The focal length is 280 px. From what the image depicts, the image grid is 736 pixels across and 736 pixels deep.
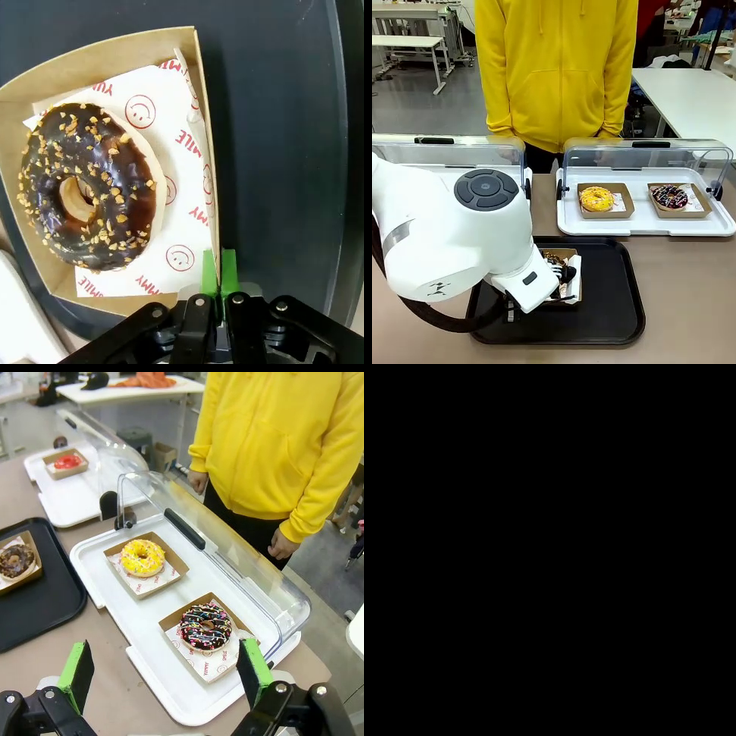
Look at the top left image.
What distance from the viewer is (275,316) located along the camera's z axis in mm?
87

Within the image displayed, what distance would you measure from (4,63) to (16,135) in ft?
0.25

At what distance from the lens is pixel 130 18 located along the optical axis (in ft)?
0.43

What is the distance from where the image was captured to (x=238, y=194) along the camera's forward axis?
0.470 feet

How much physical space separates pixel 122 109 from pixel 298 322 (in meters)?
0.12

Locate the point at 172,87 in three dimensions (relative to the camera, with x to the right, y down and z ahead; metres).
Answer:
(-0.005, -0.044, 0.123)

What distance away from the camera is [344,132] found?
116 mm

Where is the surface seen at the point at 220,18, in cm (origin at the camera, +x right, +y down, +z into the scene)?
(1.8, -8.0, 11.7)

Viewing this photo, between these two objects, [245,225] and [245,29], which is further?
[245,225]

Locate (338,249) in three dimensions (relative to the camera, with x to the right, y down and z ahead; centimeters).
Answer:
(8.8, 3.8, 13.5)

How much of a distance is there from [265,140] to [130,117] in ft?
0.22

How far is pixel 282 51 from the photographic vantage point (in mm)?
114

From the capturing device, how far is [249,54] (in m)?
0.12

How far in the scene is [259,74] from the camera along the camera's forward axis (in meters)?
0.12

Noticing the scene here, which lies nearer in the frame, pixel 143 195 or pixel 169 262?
pixel 143 195

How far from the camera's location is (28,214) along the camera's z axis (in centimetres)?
14.0

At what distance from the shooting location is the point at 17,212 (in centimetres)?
15.0

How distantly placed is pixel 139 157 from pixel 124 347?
7.6 cm

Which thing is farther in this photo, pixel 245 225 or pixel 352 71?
pixel 245 225

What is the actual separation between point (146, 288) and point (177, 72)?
0.12 m

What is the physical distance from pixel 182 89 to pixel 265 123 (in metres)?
0.04
